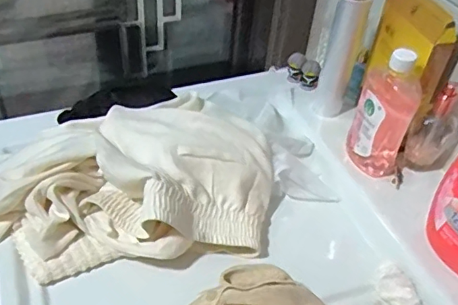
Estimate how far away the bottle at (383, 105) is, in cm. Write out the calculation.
Endpoints: (406, 48), (365, 174)
True size ≈ 18.7 cm
Size in the image = sqrt((406 - 365)^2 + (174 - 48)^2) = 133 px
Focal length ≈ 480 px
Distance = focal length * true size / size in the image = 480 * 18.7 / 133 = 67.5 cm
